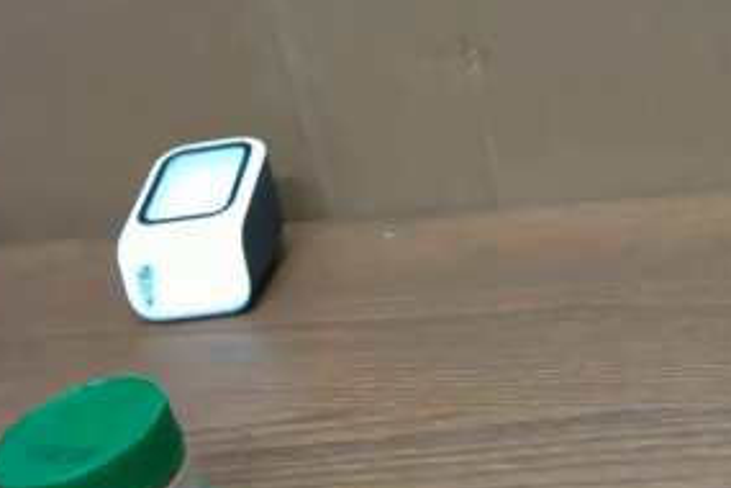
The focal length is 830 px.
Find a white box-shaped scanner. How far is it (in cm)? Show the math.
Pixel: (198, 247)
Edges: (121, 238), (281, 220)
Size in pixels = √((281 − 121)² + (238 − 220)²) = 161 px
True size ≈ 11.2 cm
Depth = focal length × true size ÷ size in pixels = 830 × 11.2 ÷ 161 = 57.7 cm
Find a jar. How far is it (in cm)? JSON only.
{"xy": [96, 466], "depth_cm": 29.4}
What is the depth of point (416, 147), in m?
0.653
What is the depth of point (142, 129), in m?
0.704
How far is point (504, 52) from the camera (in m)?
0.604
